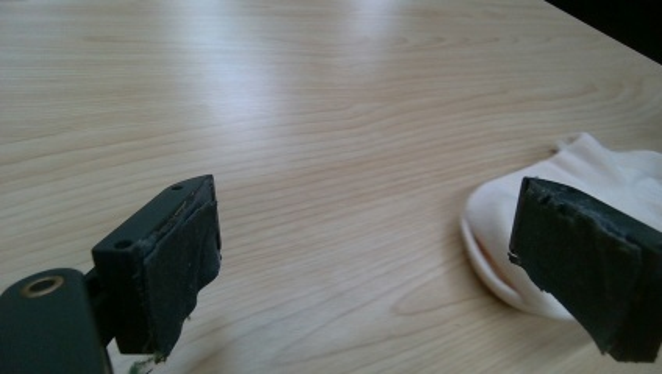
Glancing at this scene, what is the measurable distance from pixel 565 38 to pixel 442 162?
0.384 m

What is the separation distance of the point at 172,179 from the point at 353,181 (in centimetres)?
8.8

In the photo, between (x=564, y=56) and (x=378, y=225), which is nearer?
(x=378, y=225)

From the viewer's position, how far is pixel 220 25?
0.862ft

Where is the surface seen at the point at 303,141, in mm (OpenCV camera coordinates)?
(-16, -26, 192)

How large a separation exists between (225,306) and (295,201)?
5.8 centimetres

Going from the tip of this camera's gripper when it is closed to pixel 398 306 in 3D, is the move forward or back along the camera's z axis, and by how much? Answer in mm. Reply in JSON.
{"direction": "forward", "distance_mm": 24}

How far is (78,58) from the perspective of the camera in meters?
0.198

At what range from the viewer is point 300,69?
0.244 meters

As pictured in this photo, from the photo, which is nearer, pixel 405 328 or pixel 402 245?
pixel 405 328

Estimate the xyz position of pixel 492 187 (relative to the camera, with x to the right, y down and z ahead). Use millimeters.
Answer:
(88, 0, 185)

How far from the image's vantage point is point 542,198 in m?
0.085

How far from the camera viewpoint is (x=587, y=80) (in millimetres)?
357

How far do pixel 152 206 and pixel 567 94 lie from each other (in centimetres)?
37.3

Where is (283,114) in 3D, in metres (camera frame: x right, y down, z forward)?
(-0.029, -0.044, 0.205)

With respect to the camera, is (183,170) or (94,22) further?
(94,22)

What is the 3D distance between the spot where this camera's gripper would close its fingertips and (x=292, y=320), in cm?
4.9

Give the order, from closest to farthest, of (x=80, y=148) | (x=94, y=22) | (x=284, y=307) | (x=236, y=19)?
(x=284, y=307), (x=80, y=148), (x=94, y=22), (x=236, y=19)

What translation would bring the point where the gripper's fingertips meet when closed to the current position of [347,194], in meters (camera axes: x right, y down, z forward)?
(-0.001, -0.004, 0.060)

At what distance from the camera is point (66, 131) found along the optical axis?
16.0 cm

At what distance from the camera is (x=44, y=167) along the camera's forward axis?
145mm

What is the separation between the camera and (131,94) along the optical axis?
18.8 centimetres

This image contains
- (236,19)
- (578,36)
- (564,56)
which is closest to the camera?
(236,19)

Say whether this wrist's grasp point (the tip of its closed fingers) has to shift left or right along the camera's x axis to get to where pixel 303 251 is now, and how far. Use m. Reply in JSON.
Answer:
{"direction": "left", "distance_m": 0.021}

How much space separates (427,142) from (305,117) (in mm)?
79

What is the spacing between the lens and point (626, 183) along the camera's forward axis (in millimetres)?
214

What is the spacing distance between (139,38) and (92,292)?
219 mm
